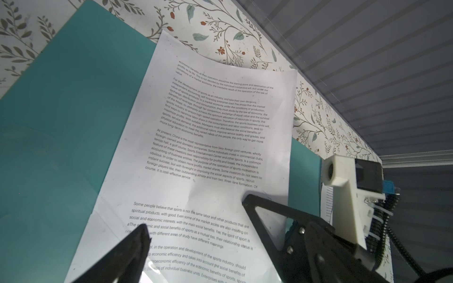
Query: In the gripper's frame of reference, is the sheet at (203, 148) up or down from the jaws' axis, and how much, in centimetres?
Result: 2 cm down.
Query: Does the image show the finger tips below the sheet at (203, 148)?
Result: Yes.
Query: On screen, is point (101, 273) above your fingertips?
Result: No.
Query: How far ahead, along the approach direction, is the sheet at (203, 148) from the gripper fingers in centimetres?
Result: Approx. 14 cm.
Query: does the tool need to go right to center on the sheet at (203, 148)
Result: No.
